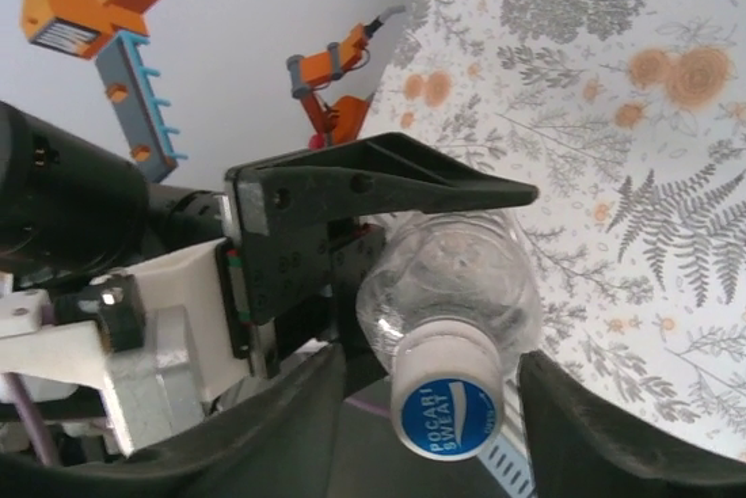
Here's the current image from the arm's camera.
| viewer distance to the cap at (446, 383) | 15.0 centimetres |
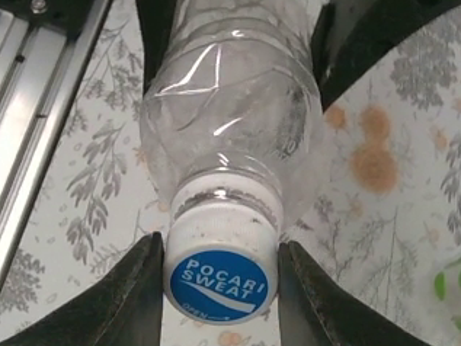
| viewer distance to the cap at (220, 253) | 13.5 centimetres |
